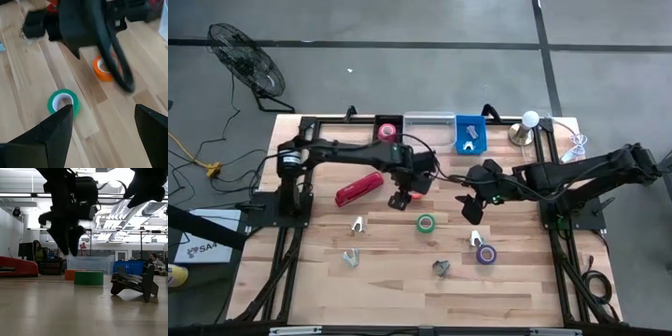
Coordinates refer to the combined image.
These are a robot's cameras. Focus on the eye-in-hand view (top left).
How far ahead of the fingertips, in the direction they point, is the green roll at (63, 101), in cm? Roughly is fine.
20 cm
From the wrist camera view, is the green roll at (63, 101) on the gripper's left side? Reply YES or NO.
YES
